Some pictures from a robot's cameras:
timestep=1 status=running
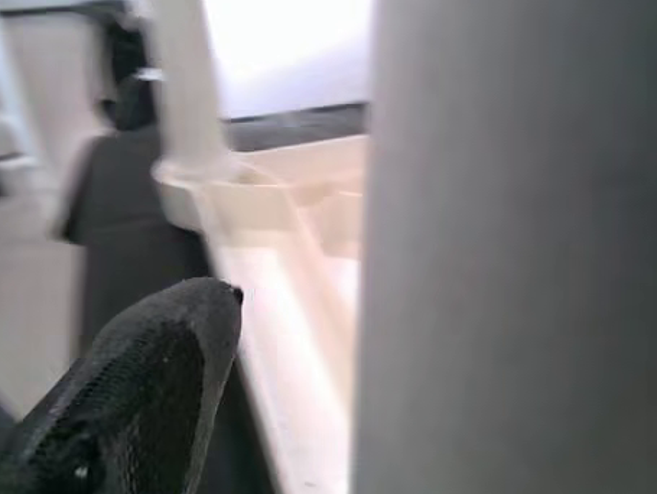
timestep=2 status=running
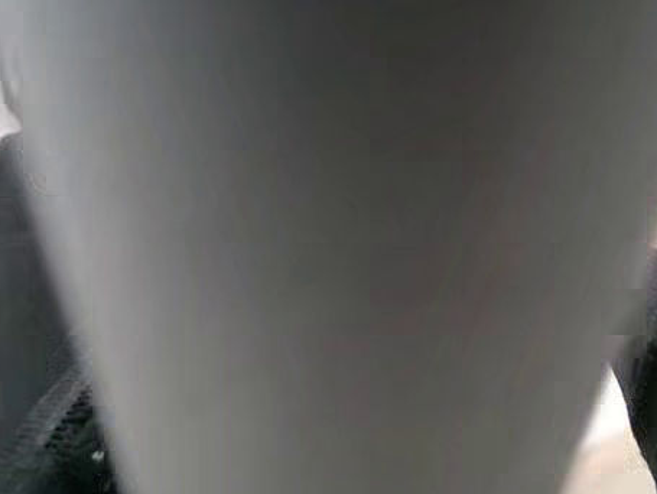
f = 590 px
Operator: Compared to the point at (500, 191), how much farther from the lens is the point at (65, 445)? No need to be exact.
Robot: 20 millimeters
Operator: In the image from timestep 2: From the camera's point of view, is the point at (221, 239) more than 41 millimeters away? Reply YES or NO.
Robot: YES
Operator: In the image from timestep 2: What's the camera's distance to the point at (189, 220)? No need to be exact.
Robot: 52 millimeters
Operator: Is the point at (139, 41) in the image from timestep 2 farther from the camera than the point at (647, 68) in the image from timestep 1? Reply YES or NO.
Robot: NO
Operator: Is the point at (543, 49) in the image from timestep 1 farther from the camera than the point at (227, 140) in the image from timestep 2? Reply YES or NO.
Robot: YES
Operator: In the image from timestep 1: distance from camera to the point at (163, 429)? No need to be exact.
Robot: 73 millimeters
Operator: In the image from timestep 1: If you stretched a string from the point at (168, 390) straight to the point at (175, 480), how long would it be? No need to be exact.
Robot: 11 millimeters
